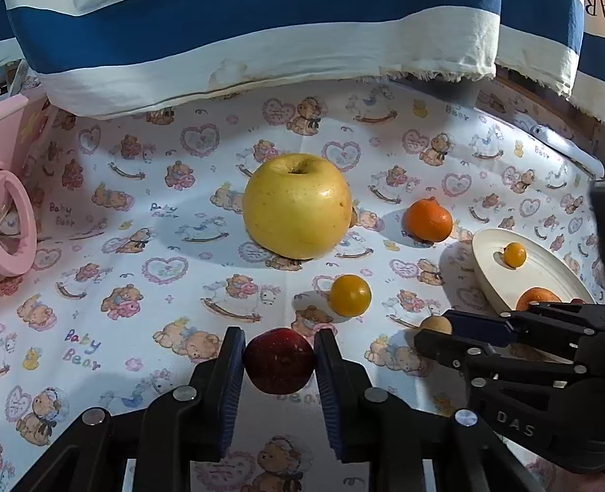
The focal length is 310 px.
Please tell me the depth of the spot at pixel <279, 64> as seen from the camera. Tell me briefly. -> 7 inches.
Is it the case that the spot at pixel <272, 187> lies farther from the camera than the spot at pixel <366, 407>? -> Yep.
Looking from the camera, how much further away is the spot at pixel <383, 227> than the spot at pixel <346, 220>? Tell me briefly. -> 3 inches, approximately.
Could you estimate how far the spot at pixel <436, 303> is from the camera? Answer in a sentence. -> That's 9 inches.
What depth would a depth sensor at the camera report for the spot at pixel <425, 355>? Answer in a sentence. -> I'd estimate 7 inches.
